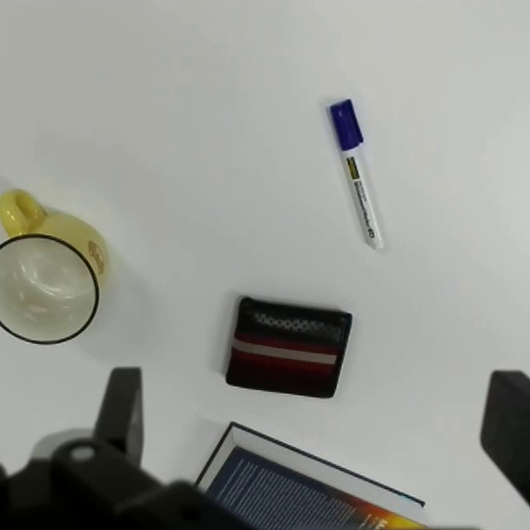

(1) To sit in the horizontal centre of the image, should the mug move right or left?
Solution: Right.
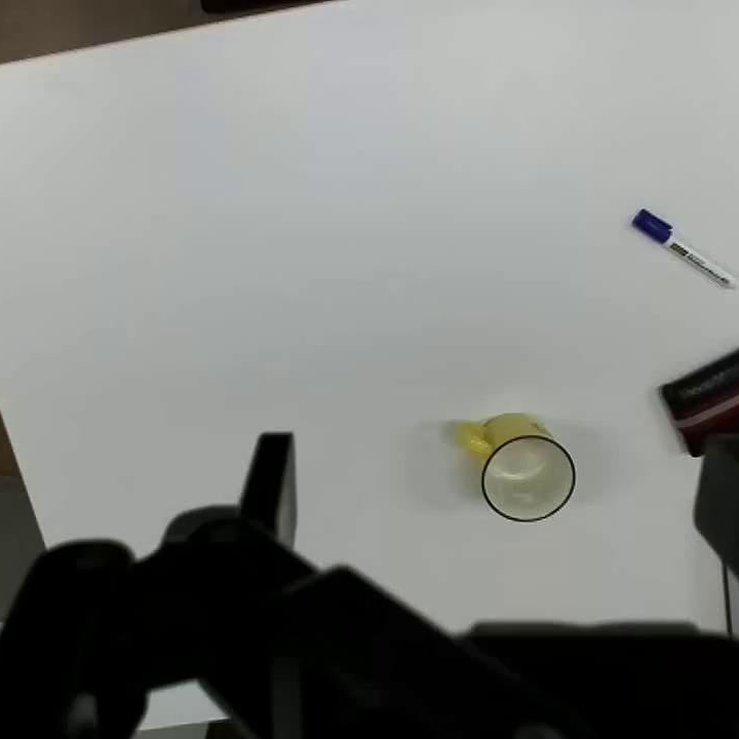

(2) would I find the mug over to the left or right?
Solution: Right.
